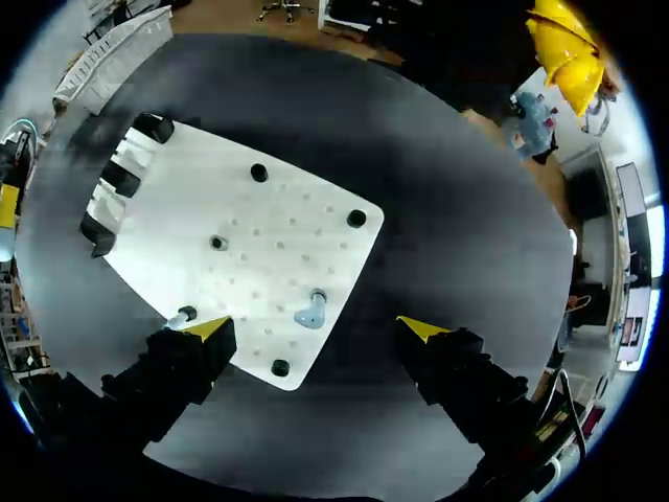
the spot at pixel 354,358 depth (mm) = 154
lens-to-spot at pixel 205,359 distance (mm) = 67
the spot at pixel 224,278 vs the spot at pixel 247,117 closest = spot at pixel 224,278
